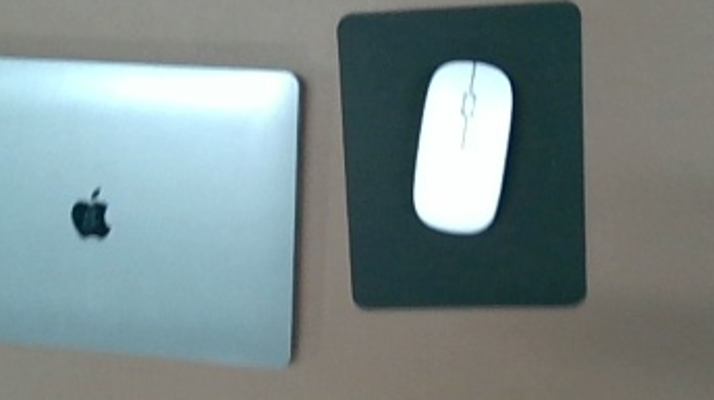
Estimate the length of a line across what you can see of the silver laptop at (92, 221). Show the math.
Actual span ~ 20.9 cm
Endpoints: (87, 347), (100, 63)
Span in the image = sqrt((100 - 87)**2 + (347 - 63)**2) = 284 px
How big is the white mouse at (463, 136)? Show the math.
Actual span ~ 11.7 cm
Endpoints: (452, 234), (473, 61)
Span in the image = sqrt((473 - 452)**2 + (234 - 61)**2) = 174 px
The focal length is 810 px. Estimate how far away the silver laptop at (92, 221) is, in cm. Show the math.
Depth = focal length * actual span / span in the image = 810 * 20.9 / 284 = 59.6 cm
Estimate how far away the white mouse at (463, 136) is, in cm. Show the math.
Depth = focal length * actual span / span in the image = 810 * 11.7 / 174 = 54.5 cm
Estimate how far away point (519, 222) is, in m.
0.555
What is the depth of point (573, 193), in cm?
54.8
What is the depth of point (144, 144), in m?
0.567
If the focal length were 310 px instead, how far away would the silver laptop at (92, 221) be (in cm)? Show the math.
Depth = focal length * actual span / span in the image = 310 * 20.9 / 284 = 22.8 cm
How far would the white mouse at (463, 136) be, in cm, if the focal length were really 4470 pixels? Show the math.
Depth = focal length * actual span / span in the image = 4470 * 11.7 / 174 = 300.6 cm
